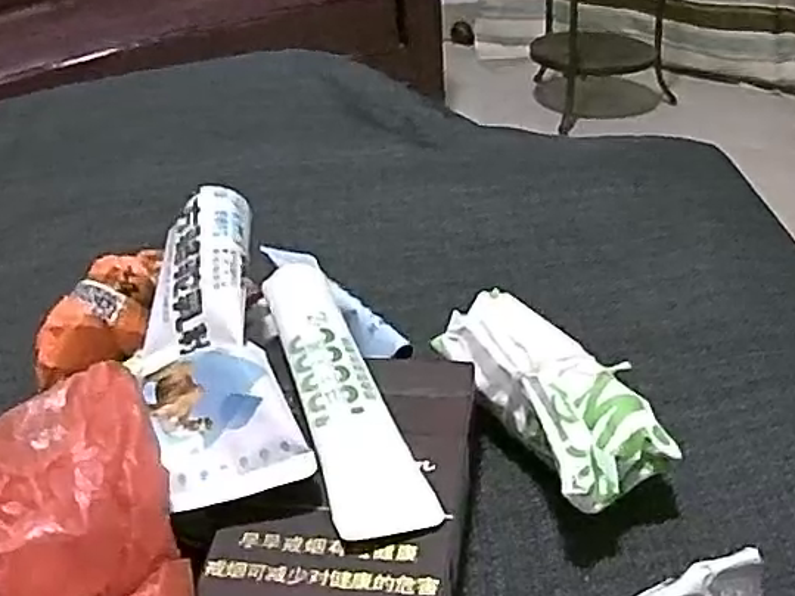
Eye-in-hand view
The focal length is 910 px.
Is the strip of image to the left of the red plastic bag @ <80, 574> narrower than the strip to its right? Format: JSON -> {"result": "yes"}
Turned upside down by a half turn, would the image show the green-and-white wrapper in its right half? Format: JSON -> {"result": "no"}
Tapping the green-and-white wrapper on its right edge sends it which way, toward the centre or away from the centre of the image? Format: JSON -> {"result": "toward the centre"}
